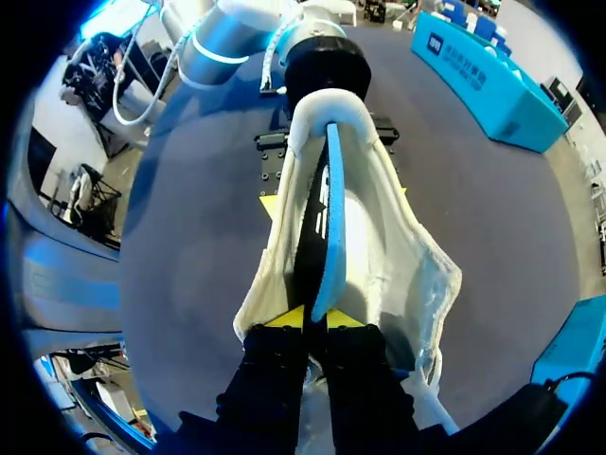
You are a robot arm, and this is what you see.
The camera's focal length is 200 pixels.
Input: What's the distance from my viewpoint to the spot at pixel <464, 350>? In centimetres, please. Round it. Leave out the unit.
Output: 15
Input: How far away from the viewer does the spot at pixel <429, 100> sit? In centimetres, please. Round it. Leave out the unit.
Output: 25
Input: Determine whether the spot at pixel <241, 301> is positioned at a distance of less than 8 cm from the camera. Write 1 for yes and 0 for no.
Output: 0
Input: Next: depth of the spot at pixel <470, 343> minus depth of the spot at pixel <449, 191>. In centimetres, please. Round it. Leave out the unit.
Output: -5
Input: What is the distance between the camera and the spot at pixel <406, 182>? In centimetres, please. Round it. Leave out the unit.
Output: 20
